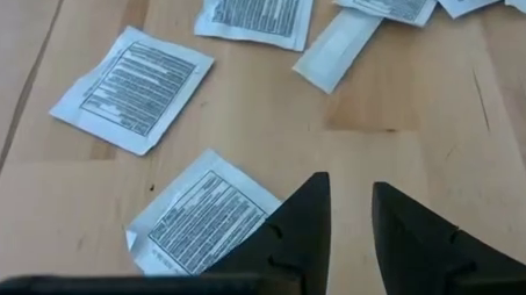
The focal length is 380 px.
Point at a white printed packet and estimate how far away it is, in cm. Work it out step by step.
Pixel: (122, 103)
Edge pixels: (96, 136), (166, 42)
Size in the image = sqrt((166 - 96)**2 + (136 - 42)**2) = 117 px
Physical size ~ 5.5 cm
Distance from the camera = focal length * physical size / size in the image = 380 * 5.5 / 117 = 17.9 cm
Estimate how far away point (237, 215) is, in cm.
14.5
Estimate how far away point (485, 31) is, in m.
0.200
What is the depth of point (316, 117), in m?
0.169
